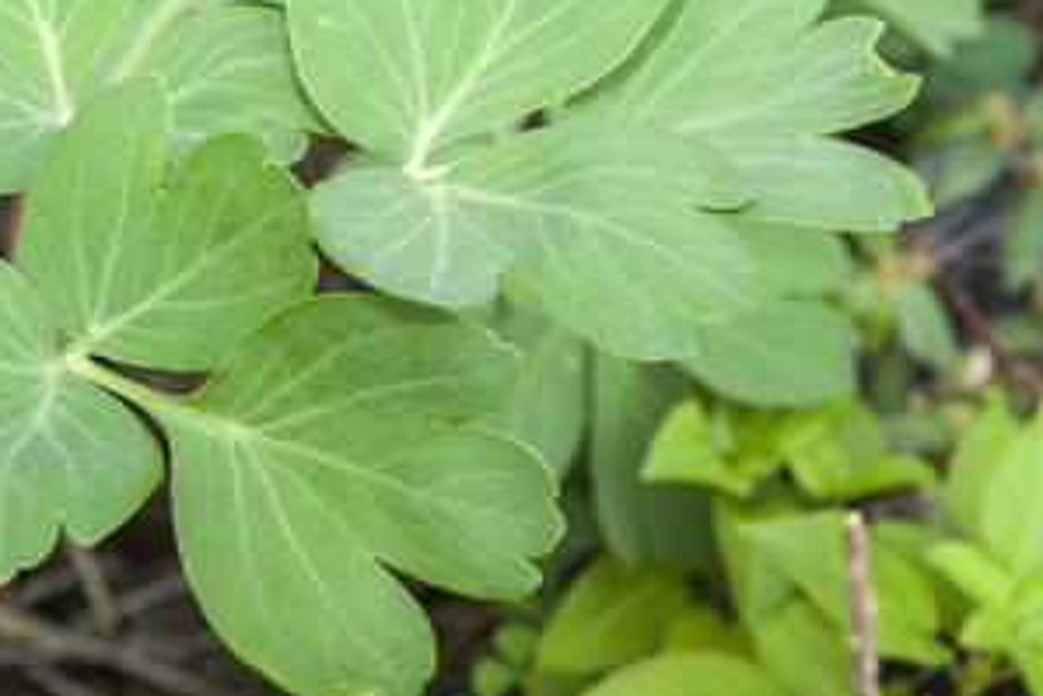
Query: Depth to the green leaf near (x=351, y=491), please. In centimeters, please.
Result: 34.4 cm
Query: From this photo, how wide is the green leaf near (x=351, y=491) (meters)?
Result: 0.055 m
